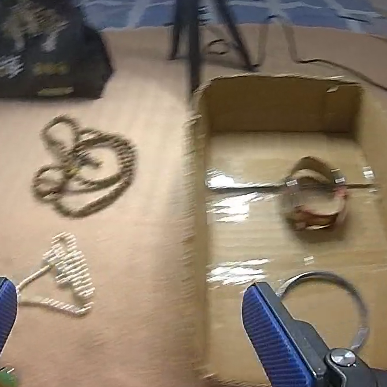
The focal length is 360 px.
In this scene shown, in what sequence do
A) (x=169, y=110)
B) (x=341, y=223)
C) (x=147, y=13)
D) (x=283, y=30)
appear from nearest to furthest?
1. (x=341, y=223)
2. (x=169, y=110)
3. (x=283, y=30)
4. (x=147, y=13)

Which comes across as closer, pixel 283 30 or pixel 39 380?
pixel 39 380

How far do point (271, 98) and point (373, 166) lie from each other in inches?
4.54

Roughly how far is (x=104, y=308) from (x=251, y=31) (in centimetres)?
47.2

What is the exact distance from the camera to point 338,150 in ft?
1.072

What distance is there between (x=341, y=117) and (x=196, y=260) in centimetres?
22.4

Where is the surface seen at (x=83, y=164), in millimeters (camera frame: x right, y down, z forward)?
(-107, -28, 334)

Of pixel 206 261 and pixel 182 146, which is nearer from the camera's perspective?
pixel 206 261

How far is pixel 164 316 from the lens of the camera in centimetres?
23.3

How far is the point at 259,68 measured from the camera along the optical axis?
1.481 feet

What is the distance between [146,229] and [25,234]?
0.106 meters

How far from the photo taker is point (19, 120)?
0.394 meters

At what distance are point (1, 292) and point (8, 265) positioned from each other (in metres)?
0.191

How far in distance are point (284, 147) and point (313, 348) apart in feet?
0.875

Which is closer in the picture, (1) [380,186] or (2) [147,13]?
(1) [380,186]

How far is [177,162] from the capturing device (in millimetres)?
332

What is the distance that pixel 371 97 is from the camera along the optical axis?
292 mm

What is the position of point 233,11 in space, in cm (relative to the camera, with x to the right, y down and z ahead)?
(8.9, -34.9, 62.4)

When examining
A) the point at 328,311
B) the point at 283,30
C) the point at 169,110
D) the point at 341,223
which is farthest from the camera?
the point at 283,30

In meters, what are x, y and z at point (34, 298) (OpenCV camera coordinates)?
(-0.116, 0.081, 0.239)

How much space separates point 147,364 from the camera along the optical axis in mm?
210

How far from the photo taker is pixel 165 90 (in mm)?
419

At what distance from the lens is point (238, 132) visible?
346 millimetres
